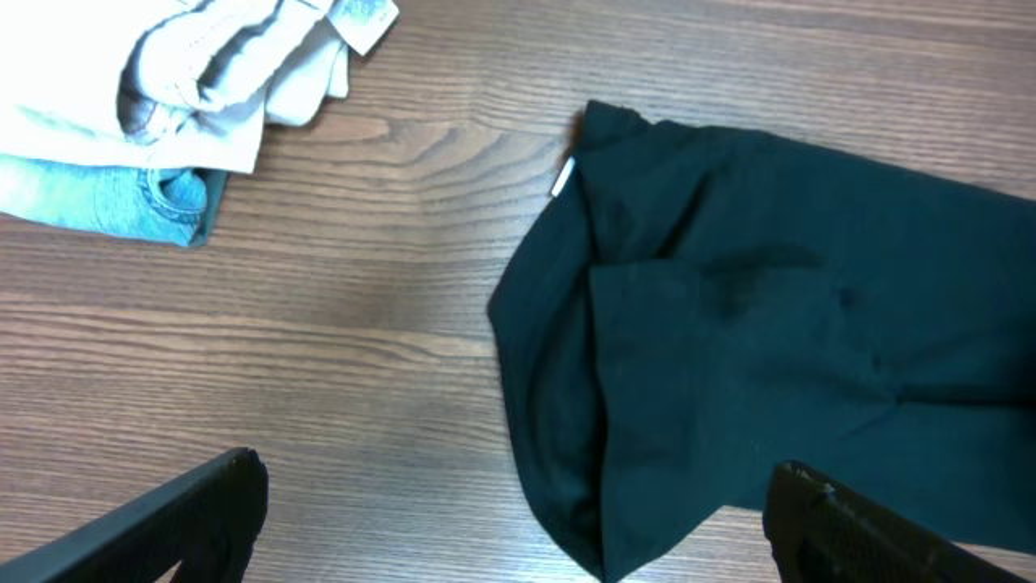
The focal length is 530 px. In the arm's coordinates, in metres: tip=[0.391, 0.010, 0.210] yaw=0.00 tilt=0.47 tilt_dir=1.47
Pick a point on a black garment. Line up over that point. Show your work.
Black garment: pixel (764, 305)
Where the gripper would land: (499, 352)
Gap right in the image: about 0.139 m
Gap up in the image: about 0.029 m
Image right, in the arm's axes = (cos(yaw), sin(yaw)) = (cos(0.00), sin(0.00)) = (1.000, 0.000)
Image up, in the arm's axes = (-sin(yaw), cos(yaw)) = (0.000, 1.000)
Move = gap right * image right + gap up * image up = 0.139 * (1.000, 0.000) + 0.029 * (0.000, 1.000) = (0.139, 0.029) m
Target = tip + move = (0.391, 0.010) + (0.139, 0.029) = (0.530, 0.039) m
Length of the move = sqrt(0.139^2 + 0.029^2) = 0.142 m
Lined up before moving (within 0.02 m)? 0.142 >= 0.02, so no
